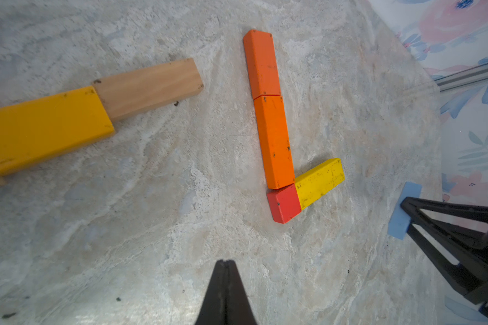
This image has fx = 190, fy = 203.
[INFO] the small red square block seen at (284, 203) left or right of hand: right
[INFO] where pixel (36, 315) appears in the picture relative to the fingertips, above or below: below
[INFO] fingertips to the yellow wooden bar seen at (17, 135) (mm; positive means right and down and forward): [-111, -56, +32]
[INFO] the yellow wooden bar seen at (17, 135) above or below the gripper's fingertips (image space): above
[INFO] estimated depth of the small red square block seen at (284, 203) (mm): 190
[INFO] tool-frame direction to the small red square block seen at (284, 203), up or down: down
